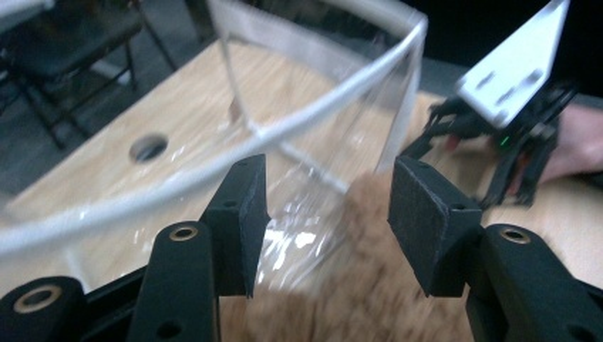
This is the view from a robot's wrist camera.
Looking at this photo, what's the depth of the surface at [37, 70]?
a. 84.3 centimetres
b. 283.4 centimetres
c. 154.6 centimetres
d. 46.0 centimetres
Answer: a. 84.3 centimetres
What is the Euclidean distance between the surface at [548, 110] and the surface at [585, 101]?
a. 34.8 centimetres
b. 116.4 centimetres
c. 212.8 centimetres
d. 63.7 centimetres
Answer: b. 116.4 centimetres
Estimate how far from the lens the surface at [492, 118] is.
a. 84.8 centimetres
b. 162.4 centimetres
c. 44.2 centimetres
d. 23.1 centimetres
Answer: d. 23.1 centimetres
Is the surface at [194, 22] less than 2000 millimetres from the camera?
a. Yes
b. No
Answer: a. Yes
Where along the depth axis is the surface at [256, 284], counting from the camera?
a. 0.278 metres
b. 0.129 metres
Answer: a. 0.278 metres
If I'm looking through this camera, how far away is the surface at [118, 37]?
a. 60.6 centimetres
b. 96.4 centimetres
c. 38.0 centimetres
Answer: b. 96.4 centimetres
